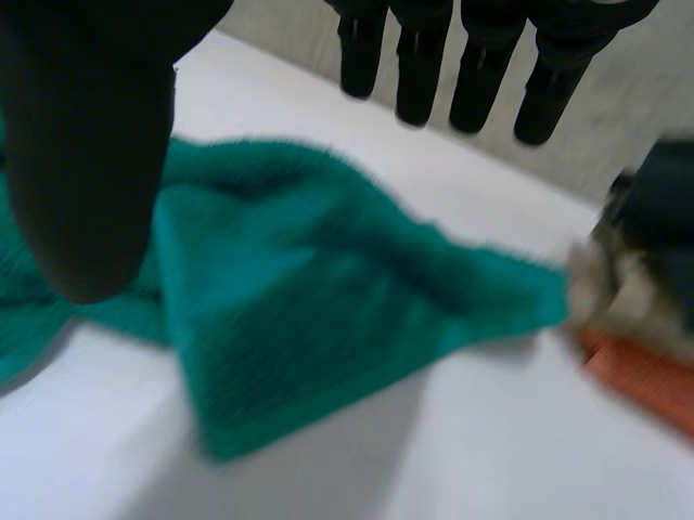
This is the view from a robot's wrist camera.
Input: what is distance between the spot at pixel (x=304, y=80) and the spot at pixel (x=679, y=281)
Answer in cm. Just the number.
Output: 54.4
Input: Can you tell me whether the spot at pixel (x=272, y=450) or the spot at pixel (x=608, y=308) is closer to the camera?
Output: spot at pixel (x=272, y=450)
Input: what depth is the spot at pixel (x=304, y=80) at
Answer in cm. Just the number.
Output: 62.9
